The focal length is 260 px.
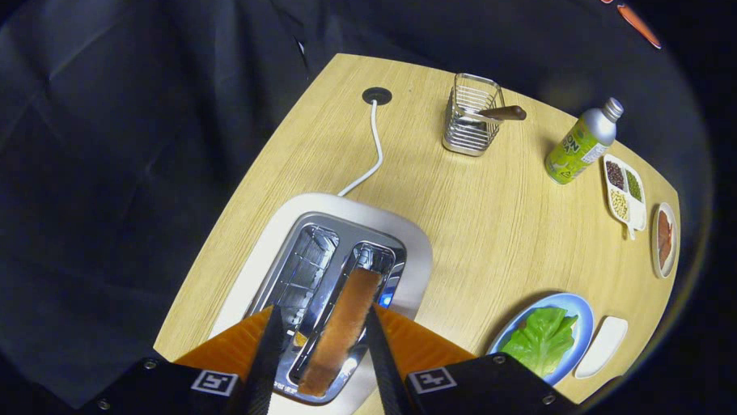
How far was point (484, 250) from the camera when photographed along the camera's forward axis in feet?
1.116

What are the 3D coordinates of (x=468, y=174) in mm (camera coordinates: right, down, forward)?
(157, -57, 392)

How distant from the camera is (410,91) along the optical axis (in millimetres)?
478

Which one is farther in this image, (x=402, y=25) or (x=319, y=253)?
(x=402, y=25)

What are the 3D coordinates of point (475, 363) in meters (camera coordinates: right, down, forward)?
(0.041, 0.064, 0.074)

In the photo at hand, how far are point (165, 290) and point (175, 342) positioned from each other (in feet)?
1.407

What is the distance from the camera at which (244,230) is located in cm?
36.5

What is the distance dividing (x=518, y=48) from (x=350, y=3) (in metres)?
0.481

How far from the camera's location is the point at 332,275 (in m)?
0.181

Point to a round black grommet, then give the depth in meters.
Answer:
[376, 95], 0.477 meters

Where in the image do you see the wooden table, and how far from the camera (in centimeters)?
(495, 223), 35.6 centimeters

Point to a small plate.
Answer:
(663, 239)

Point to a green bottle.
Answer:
(579, 144)

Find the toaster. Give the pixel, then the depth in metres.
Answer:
[329, 279], 0.180 metres

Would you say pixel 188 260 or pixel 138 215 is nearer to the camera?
pixel 138 215

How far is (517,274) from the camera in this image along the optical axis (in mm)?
321

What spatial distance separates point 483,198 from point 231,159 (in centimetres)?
76.4

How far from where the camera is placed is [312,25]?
61.9cm

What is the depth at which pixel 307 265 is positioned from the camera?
192mm

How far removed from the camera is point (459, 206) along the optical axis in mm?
370

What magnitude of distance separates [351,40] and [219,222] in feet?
2.459

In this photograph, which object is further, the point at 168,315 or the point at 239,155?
the point at 239,155

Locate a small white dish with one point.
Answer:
(603,347)
